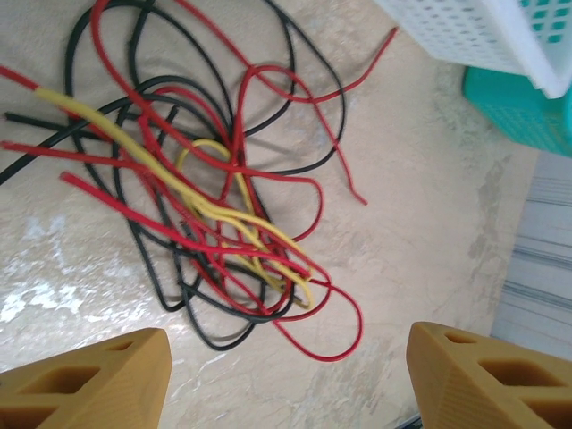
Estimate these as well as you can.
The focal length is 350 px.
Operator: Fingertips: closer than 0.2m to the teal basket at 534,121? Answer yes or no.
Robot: No.
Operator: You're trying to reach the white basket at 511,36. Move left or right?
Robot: Right.
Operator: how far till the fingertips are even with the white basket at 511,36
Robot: About 0.143m.
